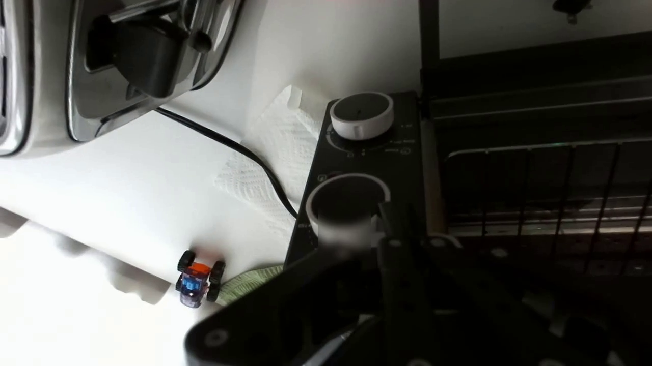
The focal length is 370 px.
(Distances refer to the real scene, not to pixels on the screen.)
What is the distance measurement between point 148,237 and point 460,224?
0.380 metres

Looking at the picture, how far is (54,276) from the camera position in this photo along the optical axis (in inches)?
19.29

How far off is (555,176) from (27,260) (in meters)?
0.600

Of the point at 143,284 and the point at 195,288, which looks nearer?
the point at 195,288

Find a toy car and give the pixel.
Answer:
[195, 280]

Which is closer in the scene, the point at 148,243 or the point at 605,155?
the point at 605,155

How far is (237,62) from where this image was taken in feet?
1.032

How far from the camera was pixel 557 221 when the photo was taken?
0.837 ft

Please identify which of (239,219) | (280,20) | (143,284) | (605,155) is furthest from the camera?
(143,284)

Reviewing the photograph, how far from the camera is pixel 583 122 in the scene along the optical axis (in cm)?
23.2

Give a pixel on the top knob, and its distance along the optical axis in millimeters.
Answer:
[352, 203], 184 millimeters

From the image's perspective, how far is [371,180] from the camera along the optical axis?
19.2 cm

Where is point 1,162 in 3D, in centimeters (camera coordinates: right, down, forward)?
(-38.1, -2.6, 43.6)

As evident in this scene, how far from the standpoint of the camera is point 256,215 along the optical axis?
0.416m

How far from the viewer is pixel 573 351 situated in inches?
2.89

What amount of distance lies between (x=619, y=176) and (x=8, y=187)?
0.618 meters

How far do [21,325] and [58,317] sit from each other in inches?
1.74

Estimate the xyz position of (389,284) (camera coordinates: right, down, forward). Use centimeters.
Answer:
(1.6, 2.6, 9.7)

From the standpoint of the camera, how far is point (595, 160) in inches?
8.88

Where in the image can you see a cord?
[219,138]
